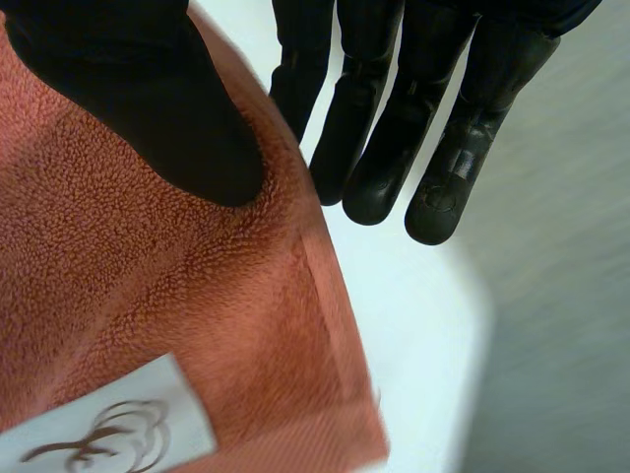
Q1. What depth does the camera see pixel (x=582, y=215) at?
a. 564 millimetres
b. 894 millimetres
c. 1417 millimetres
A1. a

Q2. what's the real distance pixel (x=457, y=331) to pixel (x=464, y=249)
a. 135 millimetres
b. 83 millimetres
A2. a

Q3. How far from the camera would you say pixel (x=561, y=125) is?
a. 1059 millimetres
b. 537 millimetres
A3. b

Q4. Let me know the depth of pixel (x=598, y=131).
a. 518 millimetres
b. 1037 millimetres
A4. a

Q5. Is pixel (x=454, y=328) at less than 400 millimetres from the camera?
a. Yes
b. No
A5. b

